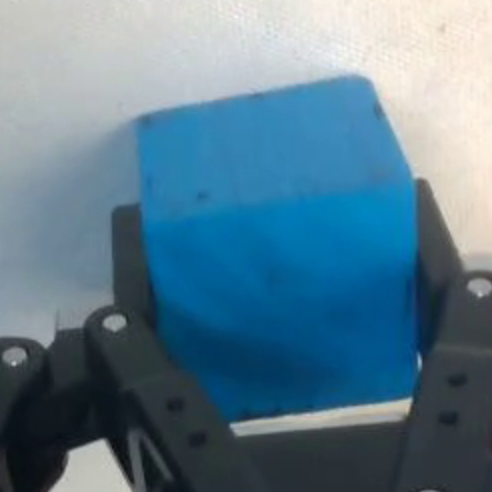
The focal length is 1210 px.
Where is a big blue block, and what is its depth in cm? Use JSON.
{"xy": [277, 193], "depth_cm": 21.3}
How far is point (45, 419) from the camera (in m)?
0.192
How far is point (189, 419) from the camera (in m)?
0.159
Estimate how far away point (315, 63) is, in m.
0.256
